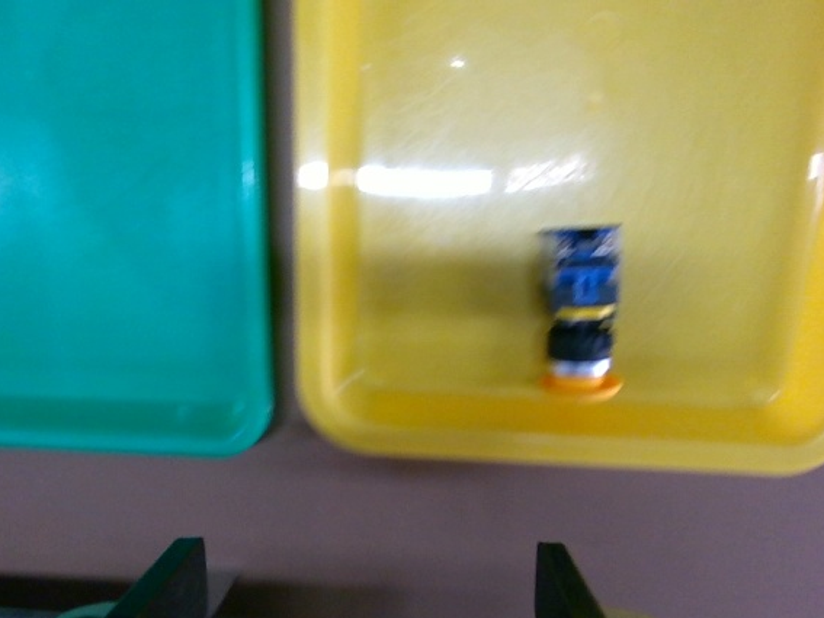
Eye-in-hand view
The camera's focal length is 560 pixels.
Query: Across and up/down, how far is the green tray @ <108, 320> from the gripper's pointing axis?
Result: left: 14.8 centimetres; up: 6.0 centimetres
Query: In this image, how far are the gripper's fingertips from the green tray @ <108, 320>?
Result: 21.2 centimetres
